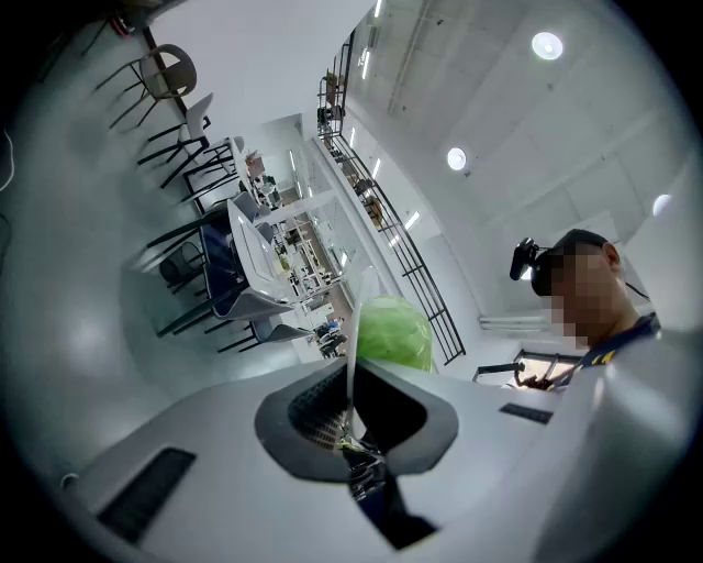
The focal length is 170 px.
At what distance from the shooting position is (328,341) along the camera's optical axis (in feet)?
18.301

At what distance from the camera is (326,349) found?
18.036 ft

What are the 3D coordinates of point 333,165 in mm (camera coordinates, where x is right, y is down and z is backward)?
(-483, -3101, -4111)

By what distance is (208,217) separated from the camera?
2.815 feet

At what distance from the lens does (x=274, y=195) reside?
20.712ft

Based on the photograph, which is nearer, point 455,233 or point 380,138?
point 455,233

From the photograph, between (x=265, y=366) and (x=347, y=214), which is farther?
(x=347, y=214)

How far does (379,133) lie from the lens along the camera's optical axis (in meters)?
4.839

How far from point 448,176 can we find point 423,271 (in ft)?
9.588

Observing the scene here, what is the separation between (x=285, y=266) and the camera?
143.8cm

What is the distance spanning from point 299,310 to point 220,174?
15.612 feet

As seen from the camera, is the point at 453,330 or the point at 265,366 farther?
the point at 453,330

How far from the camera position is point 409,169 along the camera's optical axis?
15.152 feet

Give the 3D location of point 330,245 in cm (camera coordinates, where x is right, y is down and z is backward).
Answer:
(-50.4, -75.8, -398.3)

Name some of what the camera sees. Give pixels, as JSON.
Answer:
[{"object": "cabbage", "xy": [394, 337]}]

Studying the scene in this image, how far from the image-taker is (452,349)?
3.701m

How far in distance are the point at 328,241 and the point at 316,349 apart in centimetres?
370.1

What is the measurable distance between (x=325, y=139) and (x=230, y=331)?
242.40 inches
